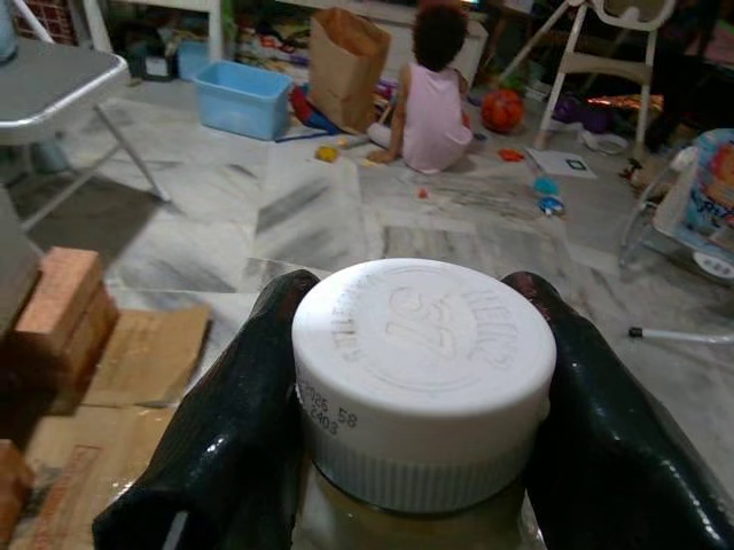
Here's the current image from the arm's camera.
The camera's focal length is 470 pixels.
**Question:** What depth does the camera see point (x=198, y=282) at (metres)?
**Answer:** 1.103 m.

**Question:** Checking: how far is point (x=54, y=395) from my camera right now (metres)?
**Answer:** 0.854 m.

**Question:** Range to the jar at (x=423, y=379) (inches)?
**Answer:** 2.3 in.

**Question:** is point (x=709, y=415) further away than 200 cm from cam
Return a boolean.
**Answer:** False

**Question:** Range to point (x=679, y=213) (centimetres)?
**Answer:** 137.3 cm.

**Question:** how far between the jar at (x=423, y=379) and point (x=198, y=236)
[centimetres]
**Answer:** 124.4 cm.

